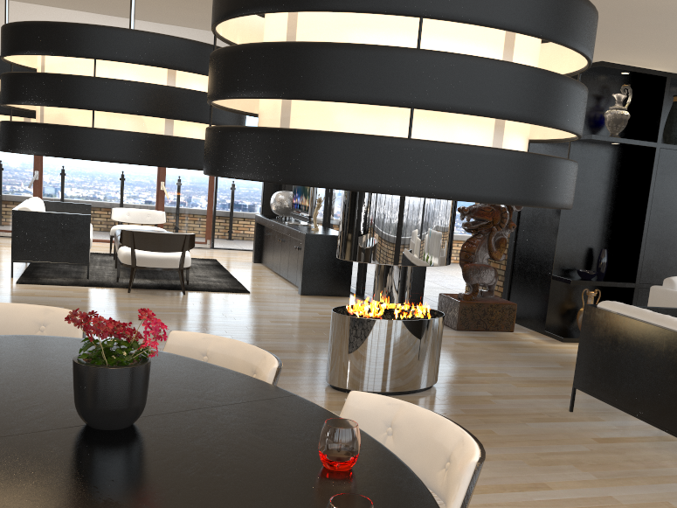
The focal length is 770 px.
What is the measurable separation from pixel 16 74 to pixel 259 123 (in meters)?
0.77

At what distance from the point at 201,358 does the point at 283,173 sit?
2.06 metres

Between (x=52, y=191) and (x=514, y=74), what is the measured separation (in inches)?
572

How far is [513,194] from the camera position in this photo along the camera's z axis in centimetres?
92

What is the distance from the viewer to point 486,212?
788 centimetres

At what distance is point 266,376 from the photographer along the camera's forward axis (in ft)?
8.28

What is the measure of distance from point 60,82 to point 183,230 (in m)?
11.9

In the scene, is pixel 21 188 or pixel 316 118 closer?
pixel 316 118

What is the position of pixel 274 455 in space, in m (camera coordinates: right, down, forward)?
(-0.15, 0.48, 1.80)

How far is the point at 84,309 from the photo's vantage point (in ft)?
23.7

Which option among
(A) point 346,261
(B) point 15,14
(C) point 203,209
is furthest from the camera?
(C) point 203,209

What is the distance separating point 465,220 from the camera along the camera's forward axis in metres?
8.50

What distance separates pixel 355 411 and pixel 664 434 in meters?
3.34

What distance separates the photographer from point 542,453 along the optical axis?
168 inches

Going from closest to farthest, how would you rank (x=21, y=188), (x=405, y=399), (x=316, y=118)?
1. (x=316, y=118)
2. (x=405, y=399)
3. (x=21, y=188)

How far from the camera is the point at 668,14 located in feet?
17.6

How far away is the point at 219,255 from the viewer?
12.5 m

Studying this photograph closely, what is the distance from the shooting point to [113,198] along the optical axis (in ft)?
48.1

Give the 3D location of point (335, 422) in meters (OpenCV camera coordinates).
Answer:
(-0.01, 0.40, 1.79)

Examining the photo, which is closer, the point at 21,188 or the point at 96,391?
the point at 96,391

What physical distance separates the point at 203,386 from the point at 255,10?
5.20 feet

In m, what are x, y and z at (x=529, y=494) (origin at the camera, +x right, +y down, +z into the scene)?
(0.93, 1.17, 3.64)

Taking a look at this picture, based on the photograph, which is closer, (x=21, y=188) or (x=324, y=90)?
(x=324, y=90)
